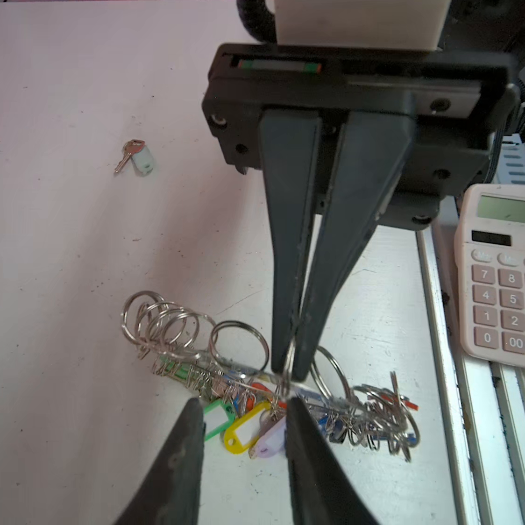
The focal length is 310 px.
Query: Along the approach direction, how far is the pale mint tag @ (141, 158) past the fingertips in centimeters?
Result: 32.2 cm ahead.
Query: In order to align with the pale mint tag @ (141, 158), should the arm translate left or right?
Result: It's left for the pale mint tag @ (141, 158).
